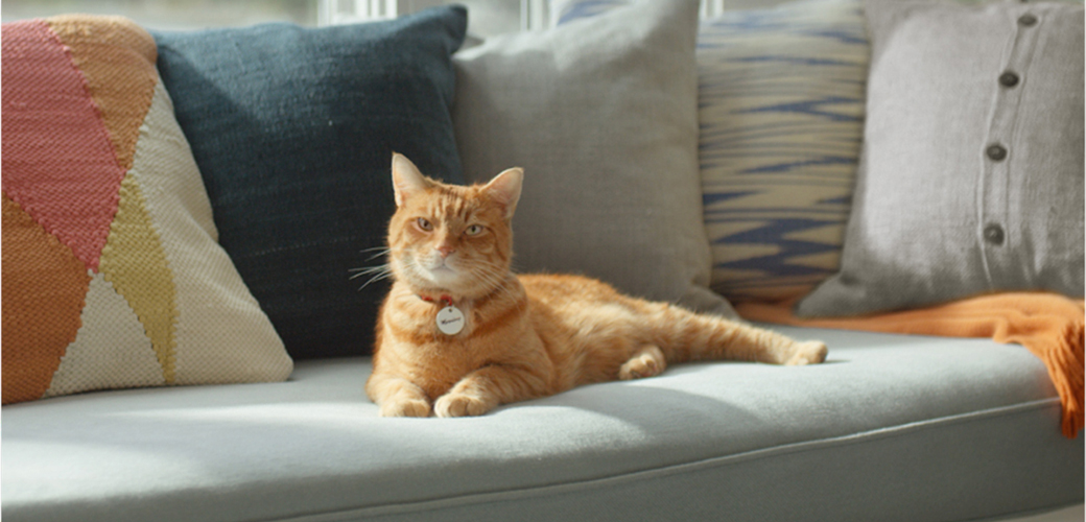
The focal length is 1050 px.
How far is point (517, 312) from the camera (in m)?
1.211
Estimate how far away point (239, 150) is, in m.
1.336
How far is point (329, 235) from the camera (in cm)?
133.8
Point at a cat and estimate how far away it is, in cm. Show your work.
Pixel: (519, 317)
Edges: (392, 287), (822, 359)
Apparent size = sqrt((822 - 392)^2 + (359 - 287)^2) = 436 px
Real size ≈ 49.9 cm
Distance from the camera = focal length * real size / apparent size = 1050 * 49.9 / 436 = 120.2 cm
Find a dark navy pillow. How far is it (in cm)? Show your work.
Pixel: (314, 153)
Edges: (294, 355), (327, 29)
Apparent size = sqrt((327 - 294)^2 + (355 - 29)^2) = 328 px
Real size ≈ 42.3 cm
Distance from the camera = focal length * real size / apparent size = 1050 * 42.3 / 328 = 135.4 cm
